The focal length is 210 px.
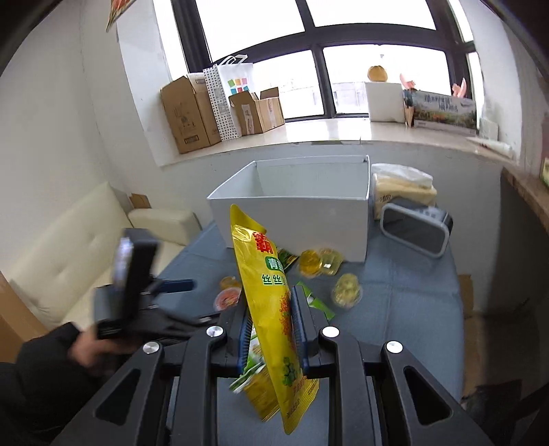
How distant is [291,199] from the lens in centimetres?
30.6

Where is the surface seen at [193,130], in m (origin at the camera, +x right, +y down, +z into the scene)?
(-0.368, -0.509, 0.869)

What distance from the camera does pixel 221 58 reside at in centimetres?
91.8

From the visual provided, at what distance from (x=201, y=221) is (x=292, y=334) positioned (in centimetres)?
96.1

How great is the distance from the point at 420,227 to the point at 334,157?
239mm

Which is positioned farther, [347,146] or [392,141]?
[347,146]

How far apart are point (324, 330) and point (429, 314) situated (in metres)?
0.246

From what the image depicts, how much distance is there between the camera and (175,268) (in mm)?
425

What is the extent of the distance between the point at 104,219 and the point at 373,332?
138.5 centimetres

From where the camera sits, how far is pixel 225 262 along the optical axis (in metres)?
0.407

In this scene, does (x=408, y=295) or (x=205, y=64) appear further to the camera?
(x=205, y=64)

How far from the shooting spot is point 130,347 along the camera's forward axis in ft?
0.492

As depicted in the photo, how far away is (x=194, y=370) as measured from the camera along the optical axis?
56 millimetres

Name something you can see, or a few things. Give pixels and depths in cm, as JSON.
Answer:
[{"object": "yellow snack pouch", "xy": [266, 295], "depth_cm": 9.8}, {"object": "blue cloth", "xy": [405, 295], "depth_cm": 25.2}, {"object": "white bin", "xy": [292, 212], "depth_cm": 32.0}]

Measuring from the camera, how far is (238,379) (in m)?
0.204

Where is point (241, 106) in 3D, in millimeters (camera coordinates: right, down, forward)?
(-130, -583, 805)

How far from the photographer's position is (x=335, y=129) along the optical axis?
0.642 metres

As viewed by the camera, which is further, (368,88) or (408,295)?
(368,88)
